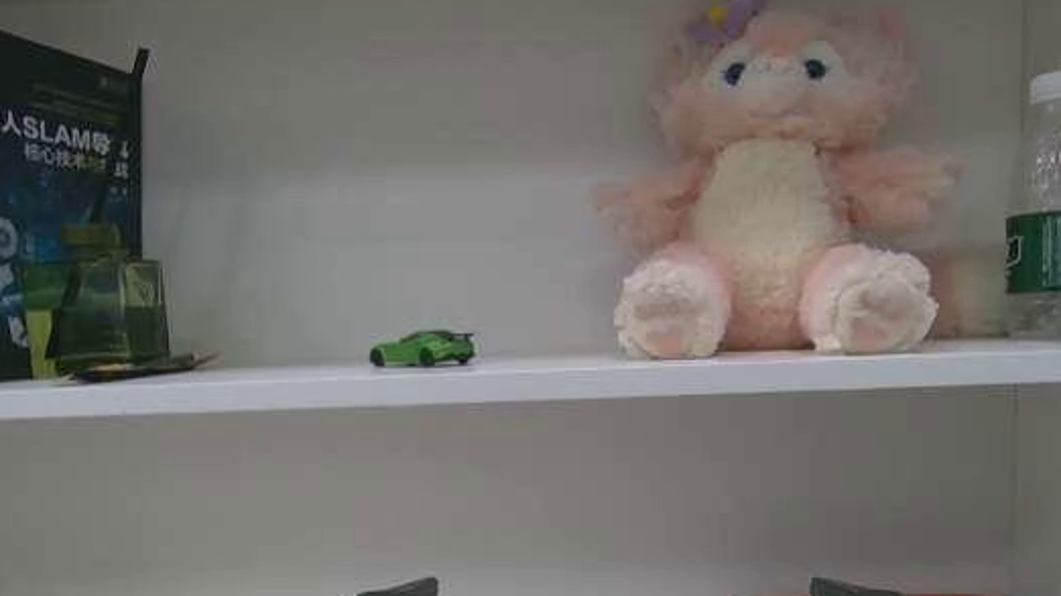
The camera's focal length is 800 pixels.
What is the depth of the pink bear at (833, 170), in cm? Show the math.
True span ≈ 21.4 cm
Edges: (642, 177), (953, 167)
Apparent span = sqrt((953 - 642)^2 + (177 - 167)^2) = 311 px
Depth = focal length * true span / apparent span = 800 * 21.4 / 311 = 55.0 cm
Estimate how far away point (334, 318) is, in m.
0.716
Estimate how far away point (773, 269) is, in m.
0.540
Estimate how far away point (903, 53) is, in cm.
58.9
